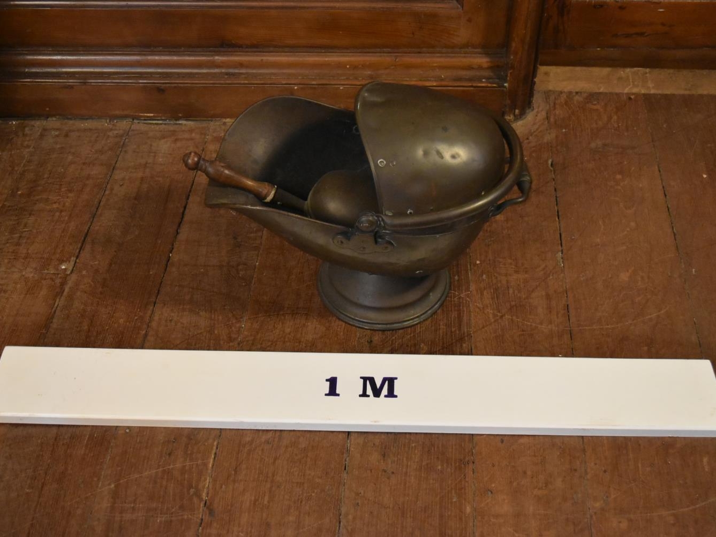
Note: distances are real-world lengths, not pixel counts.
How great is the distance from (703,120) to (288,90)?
0.84 meters

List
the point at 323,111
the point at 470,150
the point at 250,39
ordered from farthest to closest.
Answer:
the point at 250,39, the point at 323,111, the point at 470,150

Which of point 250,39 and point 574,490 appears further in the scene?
point 250,39

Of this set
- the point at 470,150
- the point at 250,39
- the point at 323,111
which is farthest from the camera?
the point at 250,39

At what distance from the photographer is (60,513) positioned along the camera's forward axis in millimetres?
1058

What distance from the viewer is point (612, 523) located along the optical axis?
1035 mm

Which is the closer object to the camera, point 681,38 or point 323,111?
point 323,111

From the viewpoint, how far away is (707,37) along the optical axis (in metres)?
1.62

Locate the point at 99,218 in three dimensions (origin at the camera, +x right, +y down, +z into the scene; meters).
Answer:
(-0.48, -0.09, 1.42)

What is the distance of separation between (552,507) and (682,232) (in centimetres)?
59

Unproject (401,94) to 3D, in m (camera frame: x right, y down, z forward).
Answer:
(0.06, -0.23, 1.01)

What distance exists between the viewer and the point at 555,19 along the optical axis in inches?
63.4

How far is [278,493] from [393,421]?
0.19 meters

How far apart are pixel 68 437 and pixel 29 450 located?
57 millimetres

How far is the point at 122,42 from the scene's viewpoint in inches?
60.2

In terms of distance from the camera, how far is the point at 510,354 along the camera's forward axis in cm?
121

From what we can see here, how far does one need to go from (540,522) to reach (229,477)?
43cm

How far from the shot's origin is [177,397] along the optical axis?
44.9 inches

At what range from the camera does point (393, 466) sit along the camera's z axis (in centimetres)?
109

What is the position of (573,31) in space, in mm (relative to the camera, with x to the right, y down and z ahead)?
(459, -503, 1636)

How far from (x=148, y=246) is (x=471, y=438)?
67cm

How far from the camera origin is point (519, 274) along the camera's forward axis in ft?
4.32
